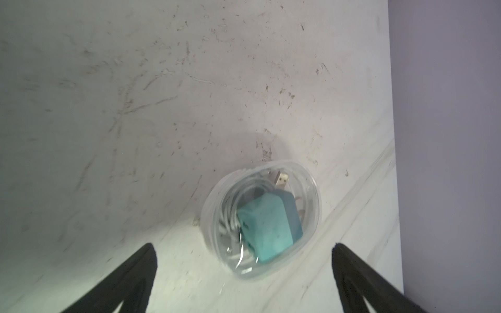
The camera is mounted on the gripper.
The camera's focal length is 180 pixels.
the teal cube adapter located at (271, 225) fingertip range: 2 in
